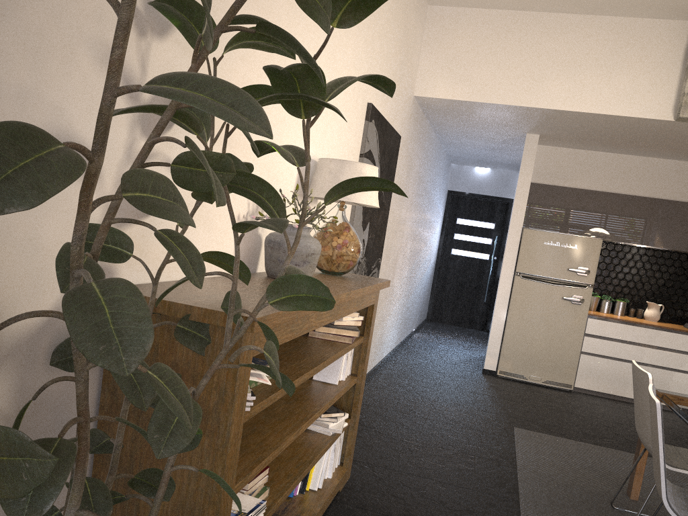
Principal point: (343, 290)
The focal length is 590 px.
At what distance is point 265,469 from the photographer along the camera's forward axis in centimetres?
225

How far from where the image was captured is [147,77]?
1.66 m

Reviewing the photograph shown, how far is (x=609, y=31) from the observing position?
5126mm

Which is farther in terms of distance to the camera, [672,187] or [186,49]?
[672,187]

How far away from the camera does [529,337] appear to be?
659 cm

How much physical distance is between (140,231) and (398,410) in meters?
3.51

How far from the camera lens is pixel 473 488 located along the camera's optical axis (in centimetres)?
356

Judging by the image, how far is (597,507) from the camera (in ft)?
11.6

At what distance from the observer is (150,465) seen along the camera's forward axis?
1.66 m

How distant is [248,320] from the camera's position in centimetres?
132

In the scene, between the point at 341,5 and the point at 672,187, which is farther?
the point at 672,187

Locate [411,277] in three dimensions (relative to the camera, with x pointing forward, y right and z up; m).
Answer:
(7.63, 0.87, 0.17)

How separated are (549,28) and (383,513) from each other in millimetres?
4392

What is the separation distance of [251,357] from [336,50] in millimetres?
2154

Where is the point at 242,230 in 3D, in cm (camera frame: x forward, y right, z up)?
(123, -21, 12)

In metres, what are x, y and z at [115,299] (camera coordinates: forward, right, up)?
(0.65, -0.25, -0.01)

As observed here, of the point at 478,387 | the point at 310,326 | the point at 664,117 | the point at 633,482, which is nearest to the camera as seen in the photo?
the point at 310,326

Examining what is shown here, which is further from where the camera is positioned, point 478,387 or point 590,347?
point 590,347

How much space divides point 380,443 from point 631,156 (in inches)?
192

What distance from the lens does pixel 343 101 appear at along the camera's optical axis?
3477 millimetres

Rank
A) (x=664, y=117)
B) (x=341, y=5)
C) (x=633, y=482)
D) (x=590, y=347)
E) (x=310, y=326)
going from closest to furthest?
(x=341, y=5) < (x=310, y=326) < (x=633, y=482) < (x=664, y=117) < (x=590, y=347)

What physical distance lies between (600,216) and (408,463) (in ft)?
13.9

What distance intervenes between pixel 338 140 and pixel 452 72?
2495 mm
